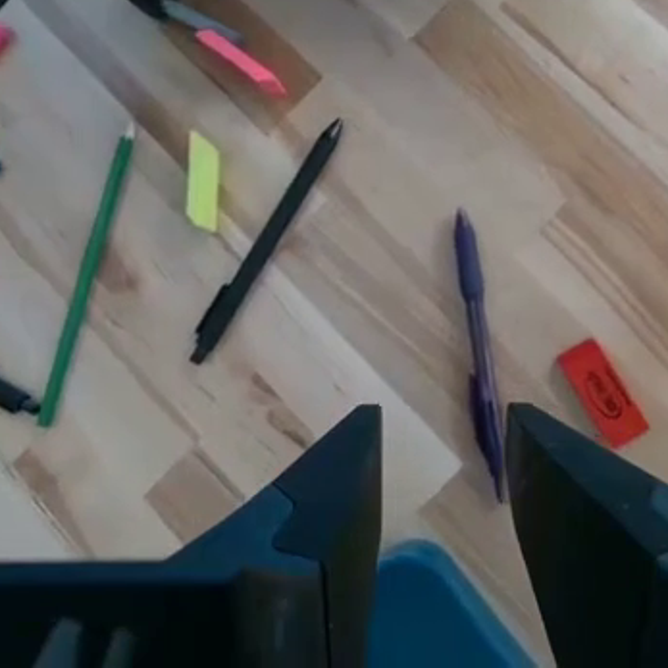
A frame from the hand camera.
### After going 40 cm forward, am I still short of the black pen at 231,293? Return a boolean.
False

### Straight-line distance, gripper fingertips to the green pencil? A rough figure will do.
29 cm.

### fingertips to the red eraser at 613,409 under 43 cm? Return a boolean.
True

